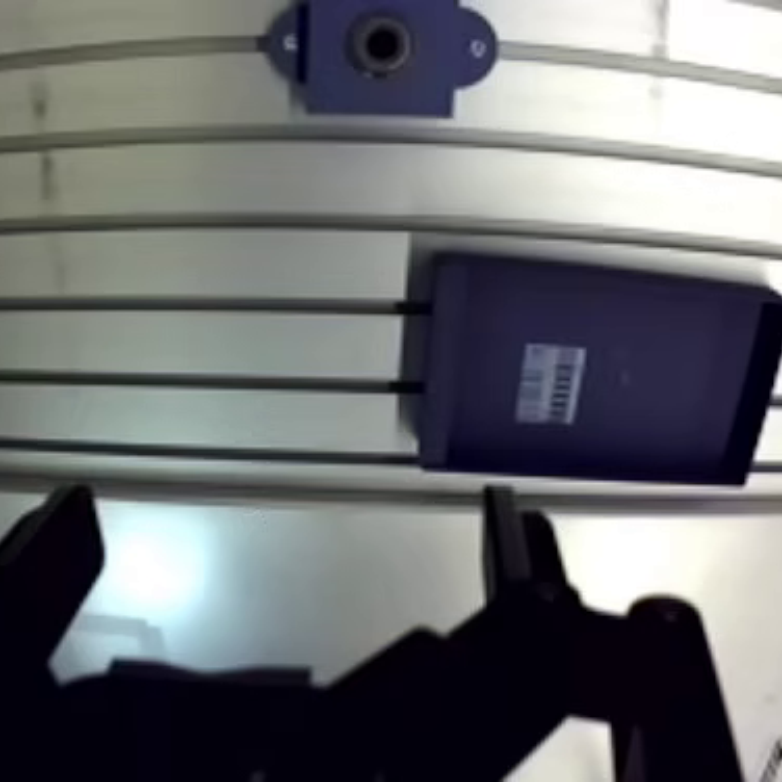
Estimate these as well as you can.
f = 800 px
teleop here, will the small white barcode label near (x=550, y=371) fit between the pads at 20 millimeters open? True or false?
false
camera to the small white barcode label near (x=550, y=371) distance pls
~468 millimeters
